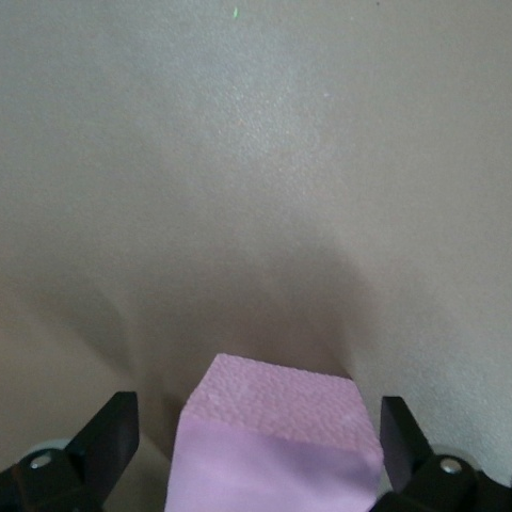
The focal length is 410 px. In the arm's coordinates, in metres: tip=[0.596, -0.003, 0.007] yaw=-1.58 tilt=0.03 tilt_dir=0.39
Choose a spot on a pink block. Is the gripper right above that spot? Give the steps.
Pink block: at (277, 431)
Going straight down, the gripper lands at: (260, 416)
Gap right in the picture: about 0.010 m
Gap up in the picture: about 0.015 m (measured parallel to the ground, though from here the point appears below the landing spot)
Picture right, in the arm's axes = (cos(yaw), sin(yaw)) = (cos(-1.58), sin(-1.58)) = (-0.009, -1.000)
Picture up, in the arm's axes = (-sin(yaw), cos(yaw)) = (1.000, -0.009)
Move = gap right * picture right + gap up * picture up = 0.010 * (-0.009, -1.000) + 0.015 * (1.000, -0.009) = (0.015, -0.010) m
New position = tip + move = (0.596, -0.003) + (0.015, -0.010) = (0.611, -0.013) m
Distance to move = sqrt(0.015^2 + (-0.010)^2) = 0.018 m
Lined up (within 0.02 m)? 0.018 < 0.02, so yes
